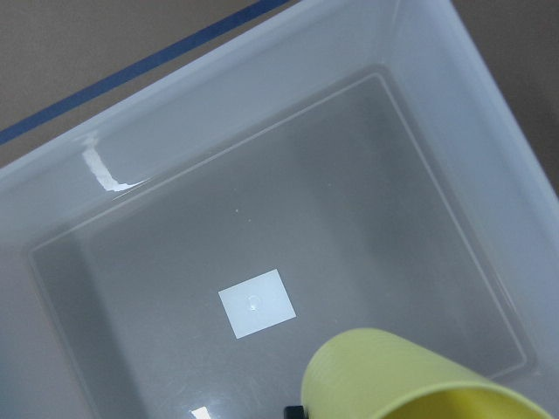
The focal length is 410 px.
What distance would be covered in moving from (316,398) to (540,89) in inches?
9.09

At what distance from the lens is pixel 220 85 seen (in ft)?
0.677

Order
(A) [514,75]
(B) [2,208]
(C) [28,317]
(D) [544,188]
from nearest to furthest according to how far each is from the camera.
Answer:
1. (D) [544,188]
2. (B) [2,208]
3. (A) [514,75]
4. (C) [28,317]

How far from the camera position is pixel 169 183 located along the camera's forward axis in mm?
287

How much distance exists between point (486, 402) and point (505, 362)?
0.278ft

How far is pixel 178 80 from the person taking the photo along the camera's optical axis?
0.598ft

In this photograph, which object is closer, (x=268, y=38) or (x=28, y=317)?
(x=268, y=38)

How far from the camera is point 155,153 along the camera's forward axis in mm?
259

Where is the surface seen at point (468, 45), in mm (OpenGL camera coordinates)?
(78, 69, -168)

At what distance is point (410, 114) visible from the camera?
0.854ft

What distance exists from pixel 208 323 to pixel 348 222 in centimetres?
11.9

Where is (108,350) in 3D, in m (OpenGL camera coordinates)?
(-0.124, -0.101, -0.294)

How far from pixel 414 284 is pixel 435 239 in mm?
32

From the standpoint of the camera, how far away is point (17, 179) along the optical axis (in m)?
0.201

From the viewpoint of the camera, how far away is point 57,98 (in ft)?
0.991

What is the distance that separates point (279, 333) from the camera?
10.83 inches

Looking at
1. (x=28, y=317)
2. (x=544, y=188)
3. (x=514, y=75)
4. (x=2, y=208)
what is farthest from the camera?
(x=28, y=317)

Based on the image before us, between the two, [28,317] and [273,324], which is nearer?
[273,324]

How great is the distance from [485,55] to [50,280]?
1.113 ft

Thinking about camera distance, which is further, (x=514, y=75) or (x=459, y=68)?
(x=514, y=75)

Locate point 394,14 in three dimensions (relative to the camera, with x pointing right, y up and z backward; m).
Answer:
(0.057, 0.098, -0.201)

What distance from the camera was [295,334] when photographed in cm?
27.3

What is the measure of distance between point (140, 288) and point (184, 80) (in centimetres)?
16.6
